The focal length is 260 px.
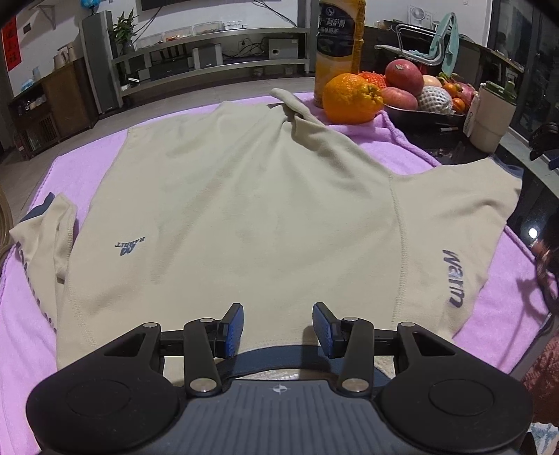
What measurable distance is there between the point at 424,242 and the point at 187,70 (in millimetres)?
2226

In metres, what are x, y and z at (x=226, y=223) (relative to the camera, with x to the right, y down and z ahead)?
(-0.052, -0.023, 0.240)

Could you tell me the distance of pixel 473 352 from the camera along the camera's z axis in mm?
154

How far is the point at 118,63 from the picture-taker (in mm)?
1401

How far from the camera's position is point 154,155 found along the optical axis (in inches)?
13.40

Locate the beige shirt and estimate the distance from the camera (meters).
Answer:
(252,210), 0.251 meters

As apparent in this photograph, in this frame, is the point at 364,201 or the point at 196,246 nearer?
the point at 196,246

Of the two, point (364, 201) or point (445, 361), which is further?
point (364, 201)

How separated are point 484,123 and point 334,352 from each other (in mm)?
557

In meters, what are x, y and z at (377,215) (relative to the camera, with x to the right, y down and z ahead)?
(0.098, -0.033, 0.249)

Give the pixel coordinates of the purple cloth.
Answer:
(24,333)

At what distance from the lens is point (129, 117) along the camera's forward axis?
1.535 m

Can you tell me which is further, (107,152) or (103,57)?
(103,57)

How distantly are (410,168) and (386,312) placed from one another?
234mm

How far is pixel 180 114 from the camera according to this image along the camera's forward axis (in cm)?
43.5

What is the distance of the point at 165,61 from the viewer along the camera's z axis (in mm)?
1590

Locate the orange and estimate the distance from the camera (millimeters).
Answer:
(351,98), 333 millimeters

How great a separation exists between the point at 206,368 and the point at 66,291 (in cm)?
19.6

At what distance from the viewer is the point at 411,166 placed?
0.321 metres

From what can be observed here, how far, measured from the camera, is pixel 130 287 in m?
0.188
